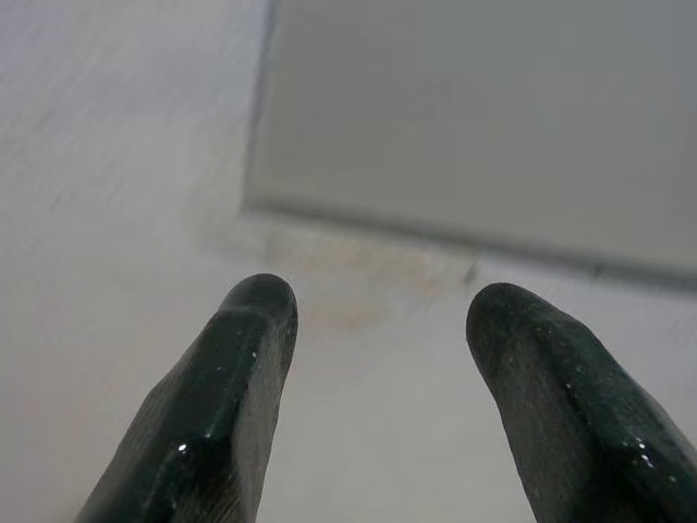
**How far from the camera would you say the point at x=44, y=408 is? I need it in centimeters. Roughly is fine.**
21

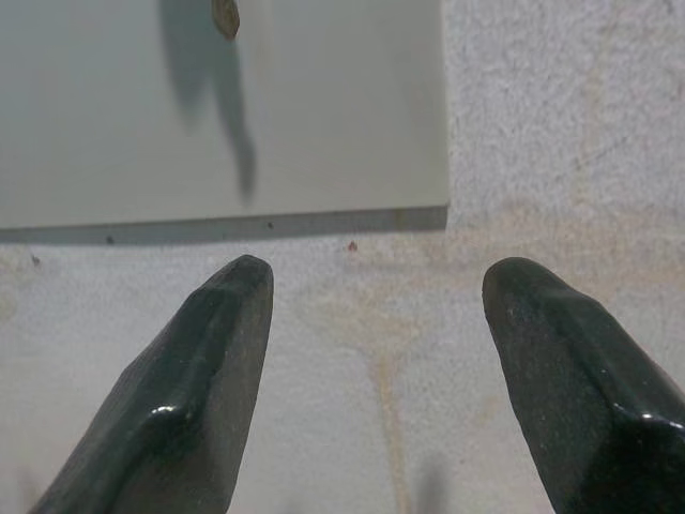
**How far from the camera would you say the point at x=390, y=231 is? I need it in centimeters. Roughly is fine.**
15

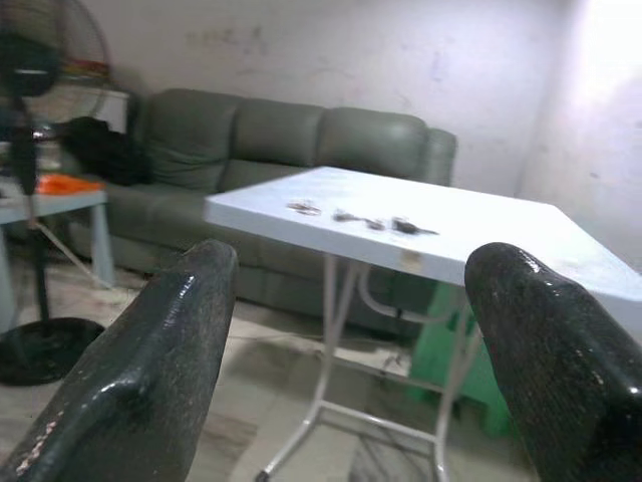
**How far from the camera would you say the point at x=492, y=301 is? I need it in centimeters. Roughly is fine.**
9

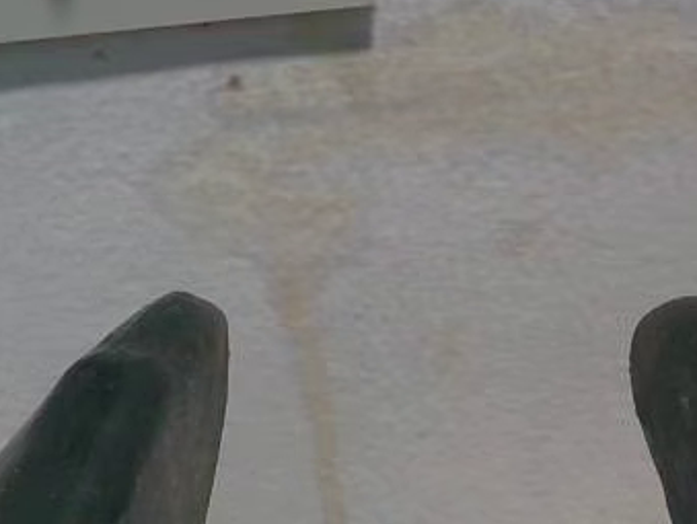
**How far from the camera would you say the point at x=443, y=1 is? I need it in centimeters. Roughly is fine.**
18

